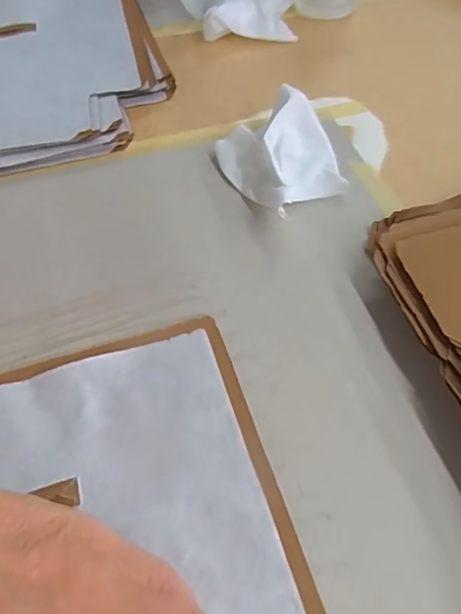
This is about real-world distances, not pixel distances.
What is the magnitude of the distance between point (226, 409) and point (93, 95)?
0.28 m

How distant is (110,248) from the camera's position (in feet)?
1.15

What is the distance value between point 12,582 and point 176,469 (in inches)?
3.88

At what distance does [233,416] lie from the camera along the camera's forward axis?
11.65 inches

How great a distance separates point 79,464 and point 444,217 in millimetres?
263

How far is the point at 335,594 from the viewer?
25.6cm

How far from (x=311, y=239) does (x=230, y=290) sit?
6.9 centimetres

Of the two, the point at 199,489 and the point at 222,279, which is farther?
the point at 222,279

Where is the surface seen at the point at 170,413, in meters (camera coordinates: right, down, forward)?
(-0.033, 0.057, 0.294)

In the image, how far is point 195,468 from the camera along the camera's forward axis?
0.914 ft

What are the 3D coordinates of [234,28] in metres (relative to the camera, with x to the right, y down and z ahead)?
(0.004, -0.276, 0.469)

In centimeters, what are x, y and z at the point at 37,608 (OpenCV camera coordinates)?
(-6.5, 9.9, 18.9)

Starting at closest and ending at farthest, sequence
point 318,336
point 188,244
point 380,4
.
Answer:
point 318,336, point 188,244, point 380,4

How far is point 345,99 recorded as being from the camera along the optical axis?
1.421ft

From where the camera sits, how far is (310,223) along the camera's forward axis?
1.173 ft

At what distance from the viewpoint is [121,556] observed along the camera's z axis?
0.21 metres

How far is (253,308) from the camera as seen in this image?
12.74 inches

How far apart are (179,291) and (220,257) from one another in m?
0.04

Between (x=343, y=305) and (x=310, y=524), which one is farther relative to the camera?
(x=343, y=305)

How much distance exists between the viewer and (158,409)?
294 millimetres

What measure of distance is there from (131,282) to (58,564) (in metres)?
0.17

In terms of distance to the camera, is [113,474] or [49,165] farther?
[49,165]

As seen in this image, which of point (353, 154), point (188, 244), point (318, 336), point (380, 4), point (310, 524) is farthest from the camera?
point (380, 4)
